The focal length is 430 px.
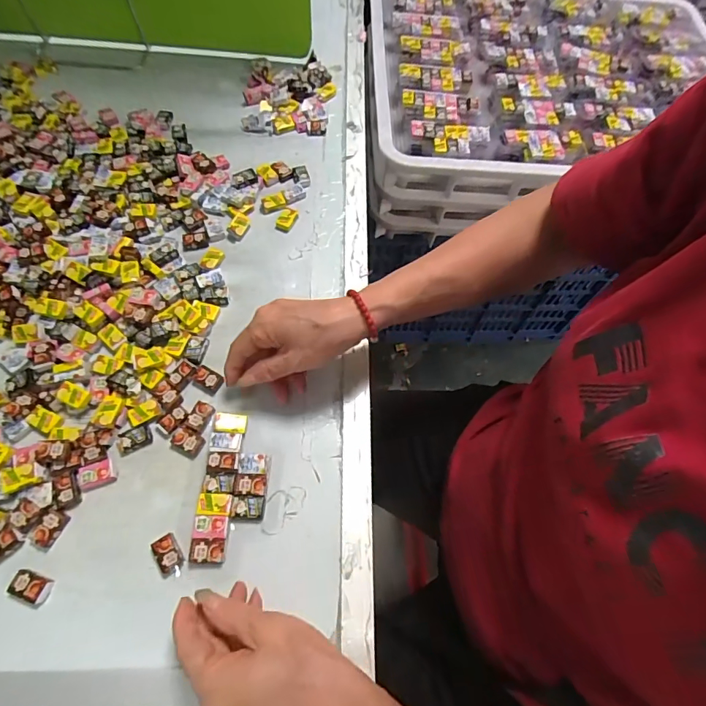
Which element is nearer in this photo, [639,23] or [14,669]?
[14,669]

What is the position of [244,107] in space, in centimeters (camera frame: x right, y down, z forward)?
(-14.3, -32.5, 56.9)

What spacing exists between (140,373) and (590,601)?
0.371 meters

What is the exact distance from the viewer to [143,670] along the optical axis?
11.86 inches

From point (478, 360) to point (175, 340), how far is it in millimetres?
942

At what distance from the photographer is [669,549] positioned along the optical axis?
19.1 centimetres

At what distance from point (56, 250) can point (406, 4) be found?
80.2cm

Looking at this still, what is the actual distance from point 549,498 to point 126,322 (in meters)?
0.383

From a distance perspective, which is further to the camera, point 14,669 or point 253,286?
point 253,286

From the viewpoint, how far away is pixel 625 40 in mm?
814

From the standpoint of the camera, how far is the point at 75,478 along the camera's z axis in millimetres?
350

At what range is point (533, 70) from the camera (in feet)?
2.418

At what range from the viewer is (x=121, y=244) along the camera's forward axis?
44.2 cm

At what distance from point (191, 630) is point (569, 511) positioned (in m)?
0.242

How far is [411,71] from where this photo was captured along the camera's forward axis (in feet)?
2.322

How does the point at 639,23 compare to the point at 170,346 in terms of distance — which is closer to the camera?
the point at 170,346

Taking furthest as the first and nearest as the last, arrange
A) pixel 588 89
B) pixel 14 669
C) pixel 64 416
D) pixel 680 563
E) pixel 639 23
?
pixel 639 23, pixel 588 89, pixel 64 416, pixel 14 669, pixel 680 563

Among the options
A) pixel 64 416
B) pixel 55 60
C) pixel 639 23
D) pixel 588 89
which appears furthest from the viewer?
pixel 639 23

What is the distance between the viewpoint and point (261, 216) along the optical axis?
482 millimetres

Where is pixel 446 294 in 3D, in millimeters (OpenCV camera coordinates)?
(77, -48, 355)

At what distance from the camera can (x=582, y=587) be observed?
0.764 feet

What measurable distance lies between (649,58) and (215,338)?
36.70 inches

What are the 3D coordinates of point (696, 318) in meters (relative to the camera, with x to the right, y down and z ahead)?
(0.159, -0.016, 0.199)
